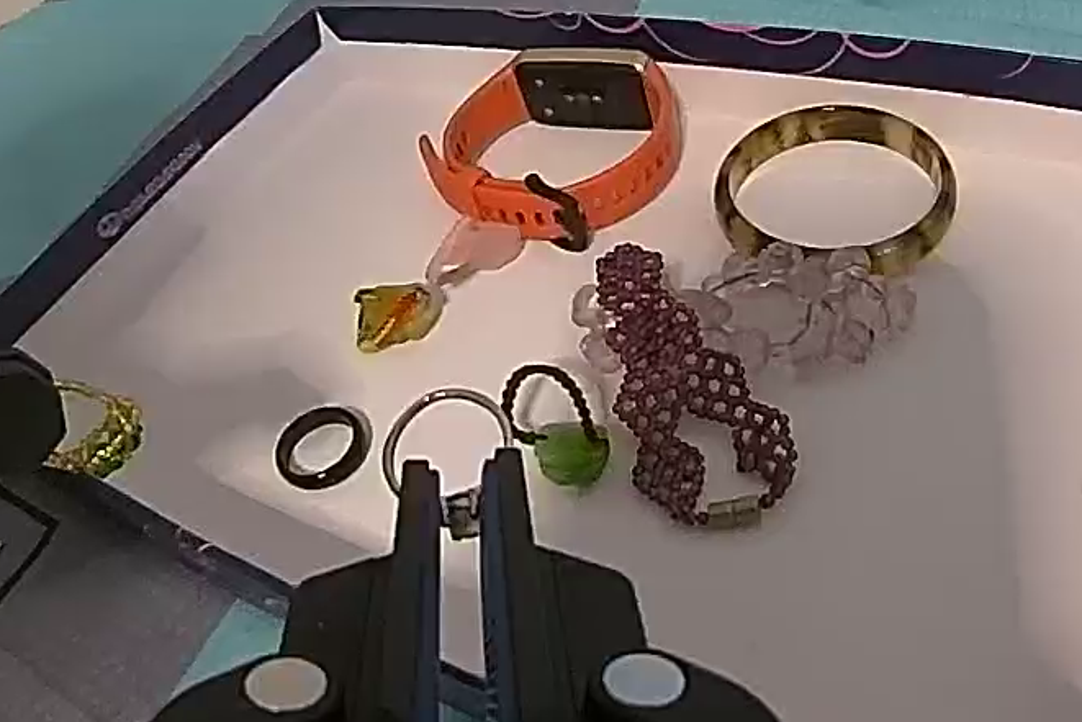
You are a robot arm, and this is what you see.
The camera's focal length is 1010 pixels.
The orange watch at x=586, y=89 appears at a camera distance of 28.6 centimetres.
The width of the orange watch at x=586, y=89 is 6.8 centimetres.
